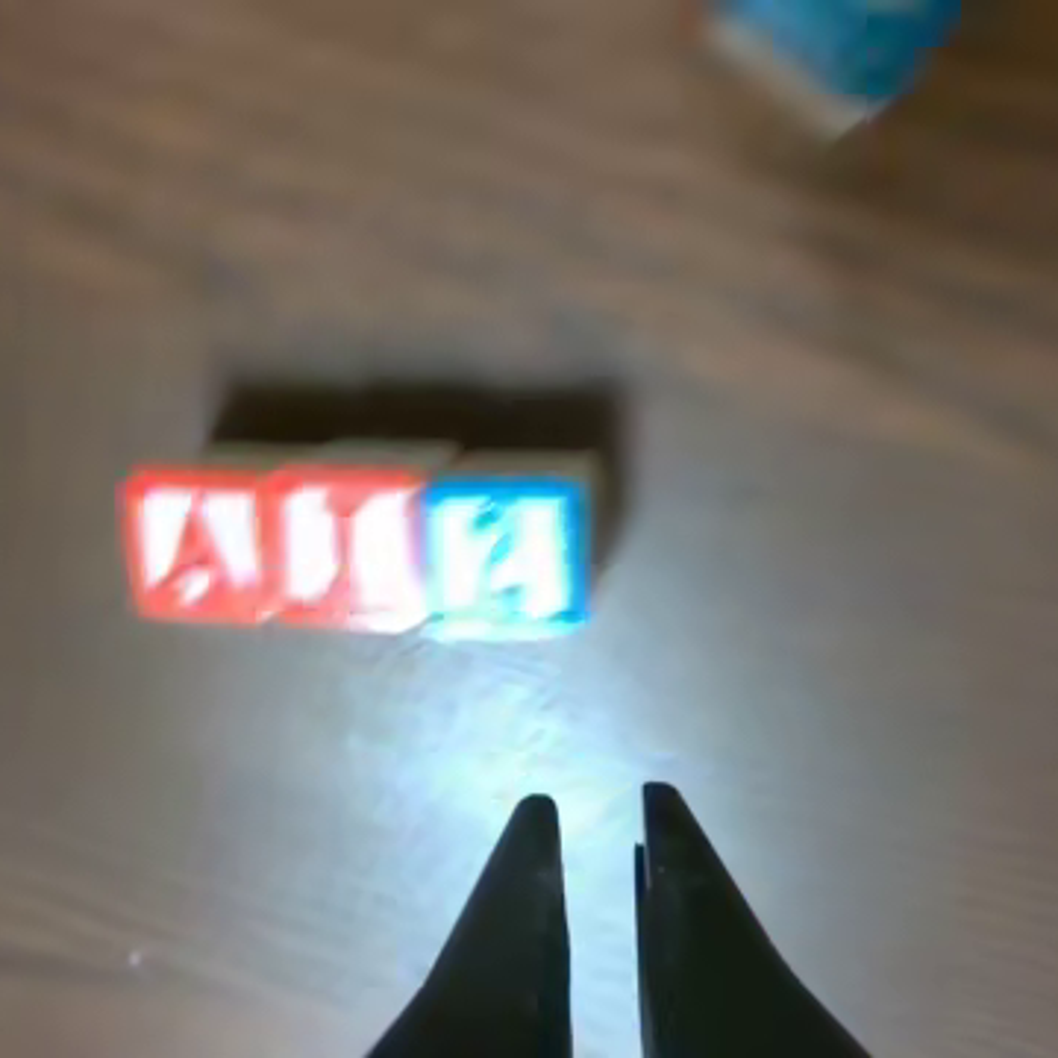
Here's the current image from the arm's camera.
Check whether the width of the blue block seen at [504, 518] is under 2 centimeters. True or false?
false
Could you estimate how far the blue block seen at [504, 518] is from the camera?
17.2 centimeters
